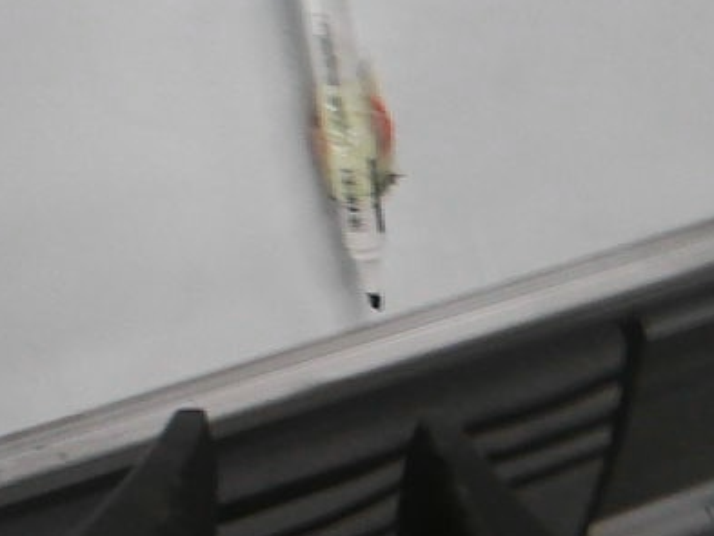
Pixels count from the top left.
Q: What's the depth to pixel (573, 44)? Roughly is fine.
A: 341 mm
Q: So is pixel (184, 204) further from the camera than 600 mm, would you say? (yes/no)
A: no
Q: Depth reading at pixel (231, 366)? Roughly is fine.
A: 347 mm
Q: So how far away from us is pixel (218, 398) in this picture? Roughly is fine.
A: 347 mm
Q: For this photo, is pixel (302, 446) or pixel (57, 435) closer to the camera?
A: pixel (57, 435)
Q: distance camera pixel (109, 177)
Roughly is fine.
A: 311 mm
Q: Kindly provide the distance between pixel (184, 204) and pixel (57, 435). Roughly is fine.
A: 100 mm
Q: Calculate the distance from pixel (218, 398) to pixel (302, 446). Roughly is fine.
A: 121 mm
